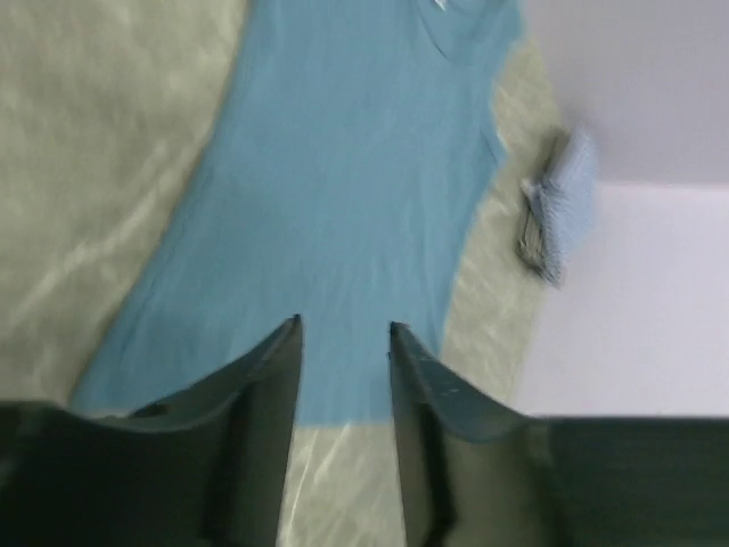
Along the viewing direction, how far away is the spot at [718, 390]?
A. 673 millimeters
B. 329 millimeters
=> A.
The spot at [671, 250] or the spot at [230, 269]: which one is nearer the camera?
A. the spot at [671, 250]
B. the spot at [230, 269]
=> B.
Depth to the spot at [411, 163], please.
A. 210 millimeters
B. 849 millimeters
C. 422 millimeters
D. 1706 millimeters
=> C.
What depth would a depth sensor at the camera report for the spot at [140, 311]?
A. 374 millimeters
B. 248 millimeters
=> B.
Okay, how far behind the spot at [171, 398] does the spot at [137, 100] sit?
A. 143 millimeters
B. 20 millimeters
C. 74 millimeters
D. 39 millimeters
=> A.
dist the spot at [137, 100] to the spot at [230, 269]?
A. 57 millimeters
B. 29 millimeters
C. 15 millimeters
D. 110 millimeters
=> D.
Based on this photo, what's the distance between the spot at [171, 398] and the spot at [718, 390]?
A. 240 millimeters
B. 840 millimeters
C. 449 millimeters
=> B.
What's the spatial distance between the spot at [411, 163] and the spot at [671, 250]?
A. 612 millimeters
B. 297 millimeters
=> A.
